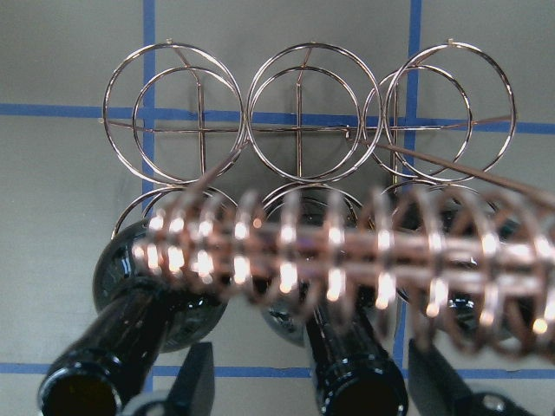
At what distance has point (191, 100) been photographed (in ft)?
1.17

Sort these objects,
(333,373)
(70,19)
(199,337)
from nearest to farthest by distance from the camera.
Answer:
1. (333,373)
2. (199,337)
3. (70,19)

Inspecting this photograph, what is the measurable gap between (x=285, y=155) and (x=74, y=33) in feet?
0.70

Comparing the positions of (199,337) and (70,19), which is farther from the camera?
(70,19)

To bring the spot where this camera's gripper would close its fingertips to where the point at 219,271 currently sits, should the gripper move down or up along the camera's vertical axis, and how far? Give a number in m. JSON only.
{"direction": "up", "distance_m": 0.029}

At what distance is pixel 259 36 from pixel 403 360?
0.33 m

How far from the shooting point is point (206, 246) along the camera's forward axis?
18.0 cm

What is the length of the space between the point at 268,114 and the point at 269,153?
0.04m

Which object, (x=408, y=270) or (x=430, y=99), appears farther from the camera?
(x=430, y=99)

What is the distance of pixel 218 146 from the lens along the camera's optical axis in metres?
0.36

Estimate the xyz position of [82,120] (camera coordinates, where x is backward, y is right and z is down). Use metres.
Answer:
(-0.355, -0.177, -0.076)

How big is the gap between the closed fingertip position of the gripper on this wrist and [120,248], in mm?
109

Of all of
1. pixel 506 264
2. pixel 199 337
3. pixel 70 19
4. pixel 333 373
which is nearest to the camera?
pixel 333 373

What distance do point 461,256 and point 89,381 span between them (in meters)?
0.12

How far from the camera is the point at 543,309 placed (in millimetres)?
152

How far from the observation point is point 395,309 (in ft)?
1.25

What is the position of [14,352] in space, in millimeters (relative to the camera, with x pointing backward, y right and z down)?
(-372, -251, 138)

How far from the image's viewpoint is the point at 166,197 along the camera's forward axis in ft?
1.19

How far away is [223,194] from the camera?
0.36m

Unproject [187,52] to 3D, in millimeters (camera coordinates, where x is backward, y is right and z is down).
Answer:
(-353, -83, -135)

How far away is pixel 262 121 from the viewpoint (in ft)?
1.18

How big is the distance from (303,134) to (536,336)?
24.7 centimetres

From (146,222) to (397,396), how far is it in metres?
0.15

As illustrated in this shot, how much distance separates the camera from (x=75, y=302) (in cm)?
37.0

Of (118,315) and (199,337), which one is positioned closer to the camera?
(118,315)

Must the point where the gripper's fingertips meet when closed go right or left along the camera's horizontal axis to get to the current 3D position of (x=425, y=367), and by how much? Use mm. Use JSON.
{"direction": "right", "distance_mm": 37}

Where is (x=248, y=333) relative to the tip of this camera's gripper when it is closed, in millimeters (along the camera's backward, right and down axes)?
(-219, -43, 61)
